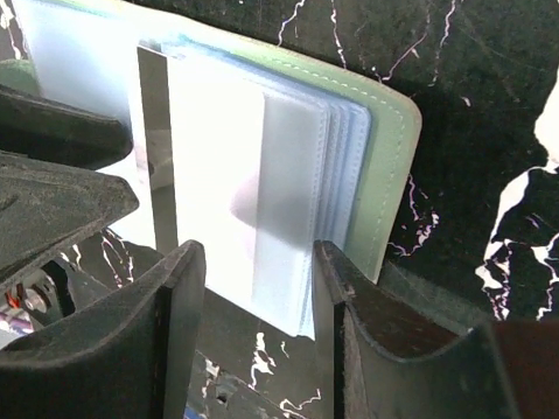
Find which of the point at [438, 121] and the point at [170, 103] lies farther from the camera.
the point at [170, 103]
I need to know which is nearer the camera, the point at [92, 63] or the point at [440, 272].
the point at [440, 272]
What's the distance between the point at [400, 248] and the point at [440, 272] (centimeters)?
~1.3 cm
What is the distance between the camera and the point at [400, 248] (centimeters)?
~15.0 cm
